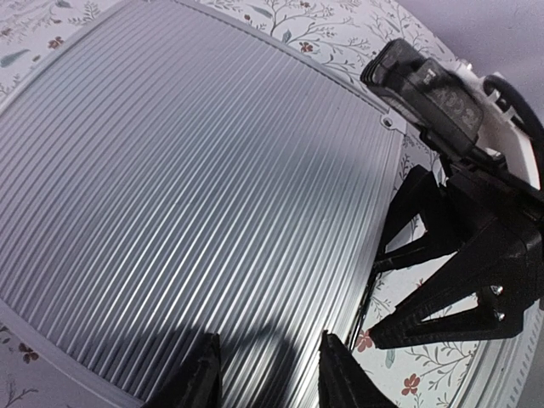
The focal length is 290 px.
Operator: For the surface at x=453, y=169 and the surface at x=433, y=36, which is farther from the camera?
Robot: The surface at x=433, y=36
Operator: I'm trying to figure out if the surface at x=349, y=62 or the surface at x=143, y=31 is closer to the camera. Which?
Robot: The surface at x=143, y=31
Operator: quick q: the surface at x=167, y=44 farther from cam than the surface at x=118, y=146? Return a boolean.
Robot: True
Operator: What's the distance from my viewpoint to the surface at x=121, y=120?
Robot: 0.115 m
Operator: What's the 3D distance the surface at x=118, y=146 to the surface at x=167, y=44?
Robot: 0.068 m
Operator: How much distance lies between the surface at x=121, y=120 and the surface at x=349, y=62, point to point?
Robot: 0.245 m
